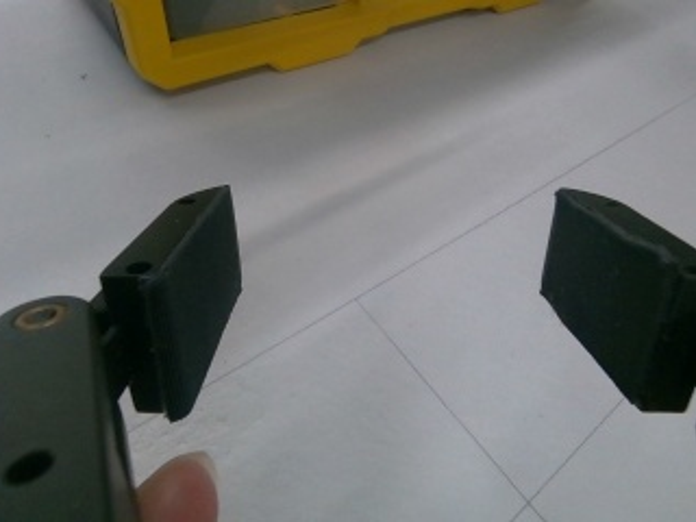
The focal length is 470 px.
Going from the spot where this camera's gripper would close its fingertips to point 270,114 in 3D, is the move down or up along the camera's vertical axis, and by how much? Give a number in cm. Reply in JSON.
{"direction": "up", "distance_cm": 7.3}

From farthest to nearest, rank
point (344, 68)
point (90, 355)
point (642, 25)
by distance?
point (642, 25), point (344, 68), point (90, 355)

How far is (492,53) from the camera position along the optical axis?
1.045 feet

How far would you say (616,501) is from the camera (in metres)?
0.153

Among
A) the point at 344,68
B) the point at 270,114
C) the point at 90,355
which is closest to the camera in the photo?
the point at 90,355

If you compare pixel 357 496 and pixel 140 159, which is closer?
pixel 357 496

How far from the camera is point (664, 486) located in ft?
0.518

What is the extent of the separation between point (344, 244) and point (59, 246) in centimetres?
11.3

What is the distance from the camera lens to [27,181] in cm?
20.4

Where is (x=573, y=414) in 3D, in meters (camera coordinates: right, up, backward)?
(0.083, -0.056, -0.170)

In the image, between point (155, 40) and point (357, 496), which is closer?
point (357, 496)

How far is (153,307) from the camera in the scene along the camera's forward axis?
0.077m

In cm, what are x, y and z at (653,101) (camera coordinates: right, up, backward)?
(20.6, 10.8, -31.0)

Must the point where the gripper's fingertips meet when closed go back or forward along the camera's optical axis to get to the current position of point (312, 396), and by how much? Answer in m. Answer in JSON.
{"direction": "forward", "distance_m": 0.055}

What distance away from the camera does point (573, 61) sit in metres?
0.327

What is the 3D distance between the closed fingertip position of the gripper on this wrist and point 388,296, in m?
0.086

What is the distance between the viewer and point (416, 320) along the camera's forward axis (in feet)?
0.610

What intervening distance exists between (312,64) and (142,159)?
11.9cm

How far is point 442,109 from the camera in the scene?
0.893 feet

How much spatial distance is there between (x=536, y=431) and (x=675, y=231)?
0.146 metres

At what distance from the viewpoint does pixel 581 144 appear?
27.0 cm

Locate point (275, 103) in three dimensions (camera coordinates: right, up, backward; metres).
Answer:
(-0.039, 0.085, -0.257)

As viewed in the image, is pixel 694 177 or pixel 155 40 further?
pixel 694 177

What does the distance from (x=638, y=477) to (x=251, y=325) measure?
0.146m

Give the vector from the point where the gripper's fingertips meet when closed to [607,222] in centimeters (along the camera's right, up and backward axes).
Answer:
(4.2, 0.3, 1.8)

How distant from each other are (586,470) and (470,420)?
0.042 m

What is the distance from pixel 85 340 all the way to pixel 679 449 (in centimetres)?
19.5
